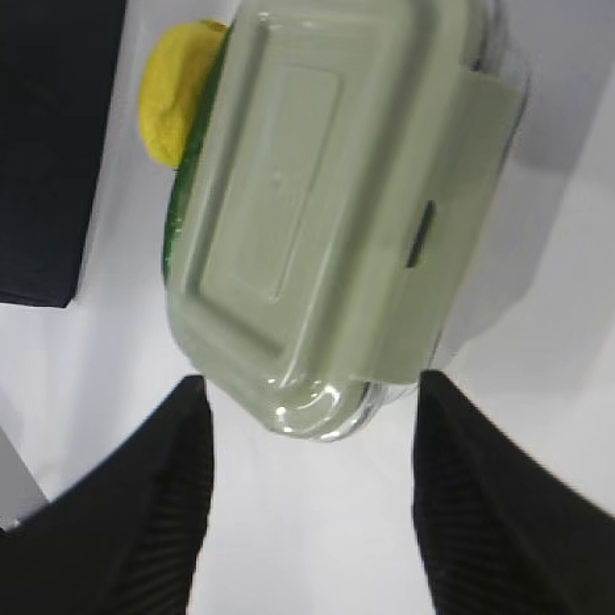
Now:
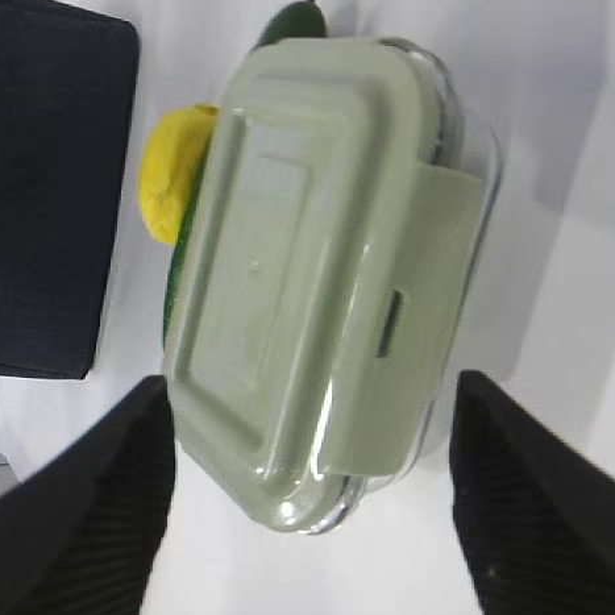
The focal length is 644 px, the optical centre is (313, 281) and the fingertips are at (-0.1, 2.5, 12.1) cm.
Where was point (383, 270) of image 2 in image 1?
[418, 180]
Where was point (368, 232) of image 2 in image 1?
[404, 141]
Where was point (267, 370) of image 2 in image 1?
[289, 282]
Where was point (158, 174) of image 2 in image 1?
[161, 90]
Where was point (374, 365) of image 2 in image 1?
[403, 275]
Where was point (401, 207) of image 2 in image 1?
[440, 114]
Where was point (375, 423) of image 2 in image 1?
[399, 333]
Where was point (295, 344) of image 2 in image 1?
[321, 256]
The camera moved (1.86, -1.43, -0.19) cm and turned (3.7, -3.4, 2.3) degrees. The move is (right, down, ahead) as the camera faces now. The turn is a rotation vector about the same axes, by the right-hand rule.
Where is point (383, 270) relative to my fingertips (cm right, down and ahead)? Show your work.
Same point in image 1: (418, 180)
Lens distortion: small
Corrected for the turn = (418, 180) rotated by (-3.7, 3.4, -2.3) degrees = (453, 216)
Parallax in x = 453 − 383 = 70 px
Pixels from centre = 453 − 313 = 140 px
Depth = (focal length × move right − pixels from centre × move ahead) ÷ parallax = (644 × 1.86 − 140 × (-0.19)) ÷ 70 = (1197.84 − (-26.6)) ÷ 70 = 1224.44 ÷ 70 = 17.5 cm
Right of the camera = (x − centre x) × depth ÷ focal length = (383 − 313) × 17.5 ÷ 644 = 1.9 cm
Down from the camera = (y − centre y) × depth ÷ focal length = (270 − 281) × 17.5 ÷ 644 = -0.3 cm
Offset = (right, down, depth) − fingertips = (1.9, -0.3, 17.5) − (-0.1, 2.5, 12.1) = (2.0, -2.8, 5.4) cm
Between the fingers? no
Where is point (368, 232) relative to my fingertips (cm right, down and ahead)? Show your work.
Same point in image 1: (404, 141)
Lens distortion: small
Corrected for the turn = (404, 141) rotated by (-3.7, 3.4, -2.3) degrees = (437, 179)
Parallax in x = 437 − 368 = 69 px
Pixels from centre = 437 − 313 = 124 px
Depth = (focal length × move right − pixels from centre × move ahead) ÷ parallax = (644 × 1.86 − 124 × (-0.19)) ÷ 69 = (1197.84 − (-23.56)) ÷ 69 = 1221.4 ÷ 69 = 17.7 cm
Right of the camera = (x − centre x) × depth ÷ focal length = (368 − 313) × 17.7 ÷ 644 = 1.5 cm
Down from the camera = (y − centre y) × depth ÷ focal length = (232 − 281) × 17.7 ÷ 644 = -1.3 cm
Offset = (right, down, depth) − fingertips = (1.5, -1.3, 17.7) − (-0.1, 2.5, 12.1) = (1.6, -3.8, 5.6) cm
Between the fingers? no
